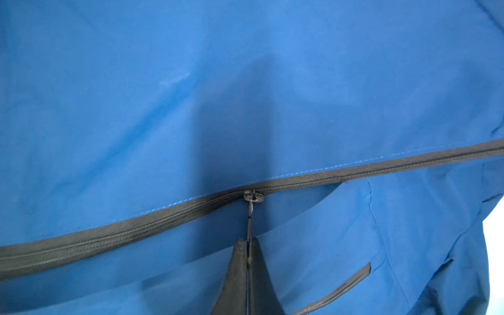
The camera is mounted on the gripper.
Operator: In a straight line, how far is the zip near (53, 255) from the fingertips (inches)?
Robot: About 3.7 in.
